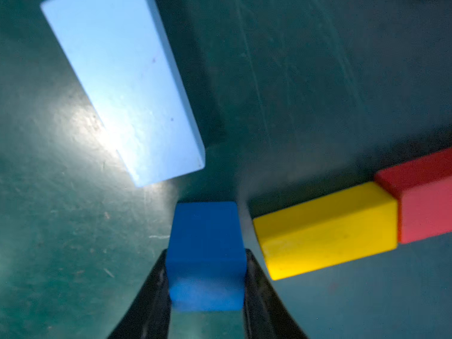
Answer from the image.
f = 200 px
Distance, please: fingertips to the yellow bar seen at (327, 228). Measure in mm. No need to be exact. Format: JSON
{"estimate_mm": 55}
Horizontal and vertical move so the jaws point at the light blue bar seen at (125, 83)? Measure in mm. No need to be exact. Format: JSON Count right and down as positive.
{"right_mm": -28, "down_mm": -78}
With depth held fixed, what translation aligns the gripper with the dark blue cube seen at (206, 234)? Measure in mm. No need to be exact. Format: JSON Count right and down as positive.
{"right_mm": -2, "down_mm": -23}
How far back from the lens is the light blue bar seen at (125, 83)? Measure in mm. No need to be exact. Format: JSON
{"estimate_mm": 63}
